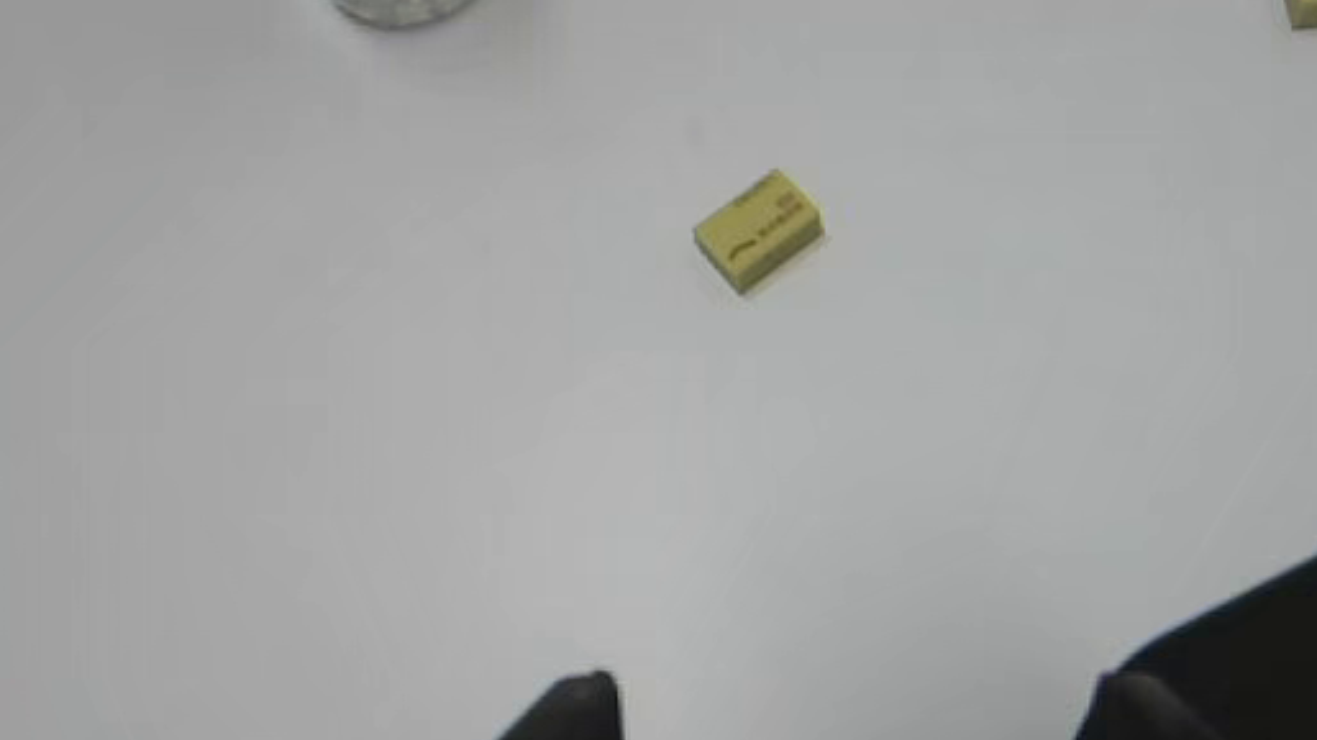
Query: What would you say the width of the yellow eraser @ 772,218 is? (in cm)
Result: 3.2 centimeters
